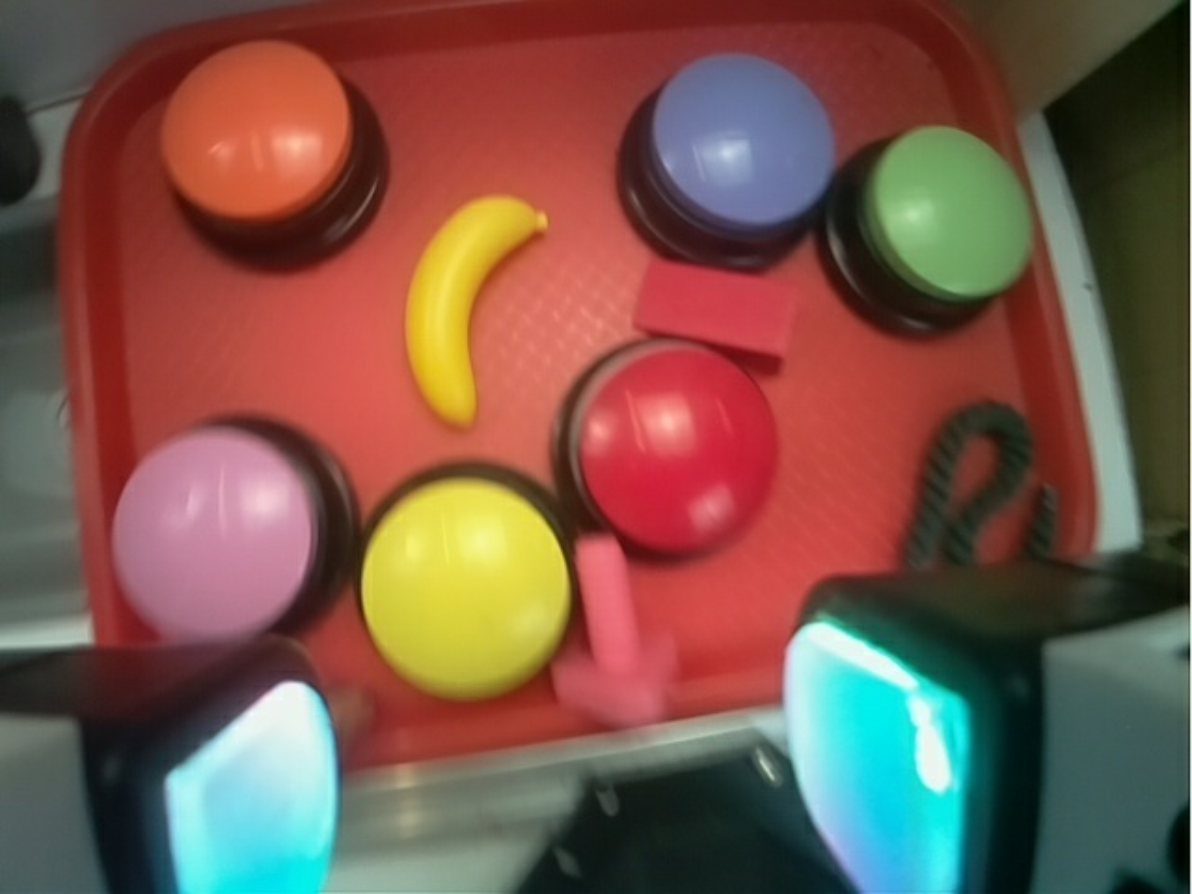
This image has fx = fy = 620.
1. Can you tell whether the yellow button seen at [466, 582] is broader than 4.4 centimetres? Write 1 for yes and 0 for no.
1
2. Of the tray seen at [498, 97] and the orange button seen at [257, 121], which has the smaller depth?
Should be the orange button.
